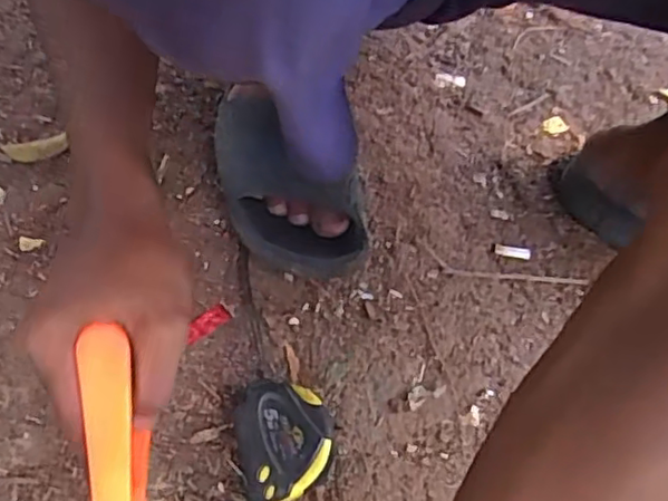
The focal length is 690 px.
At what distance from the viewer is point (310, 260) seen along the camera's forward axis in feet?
1.695

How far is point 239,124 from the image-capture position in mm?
542

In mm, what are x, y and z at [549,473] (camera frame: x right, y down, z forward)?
(82, 88, 286)

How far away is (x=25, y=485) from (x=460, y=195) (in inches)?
16.27

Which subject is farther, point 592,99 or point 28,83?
point 592,99

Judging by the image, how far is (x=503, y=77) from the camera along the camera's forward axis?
682 millimetres

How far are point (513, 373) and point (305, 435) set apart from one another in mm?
185

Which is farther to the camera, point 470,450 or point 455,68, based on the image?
point 455,68

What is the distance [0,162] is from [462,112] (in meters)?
0.408

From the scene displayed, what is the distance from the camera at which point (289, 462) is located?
0.443m

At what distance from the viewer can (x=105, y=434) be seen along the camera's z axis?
0.281m

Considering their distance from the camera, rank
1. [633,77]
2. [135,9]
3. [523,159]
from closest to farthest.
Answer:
1. [135,9]
2. [523,159]
3. [633,77]

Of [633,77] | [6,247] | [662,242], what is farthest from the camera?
[633,77]

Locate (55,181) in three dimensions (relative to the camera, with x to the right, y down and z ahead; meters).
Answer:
(-0.229, -0.057, 0.535)

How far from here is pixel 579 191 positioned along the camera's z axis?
0.620 meters

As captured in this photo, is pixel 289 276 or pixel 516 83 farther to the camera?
pixel 516 83

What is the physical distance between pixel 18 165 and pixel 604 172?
0.478m

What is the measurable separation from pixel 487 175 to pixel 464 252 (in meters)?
0.084

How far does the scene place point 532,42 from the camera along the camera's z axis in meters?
0.711

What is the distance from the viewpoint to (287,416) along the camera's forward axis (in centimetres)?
45.6

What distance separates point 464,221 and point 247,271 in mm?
190

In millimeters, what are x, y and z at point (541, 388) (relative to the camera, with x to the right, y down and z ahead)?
(85, 59, 308)

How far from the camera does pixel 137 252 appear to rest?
1.026 ft
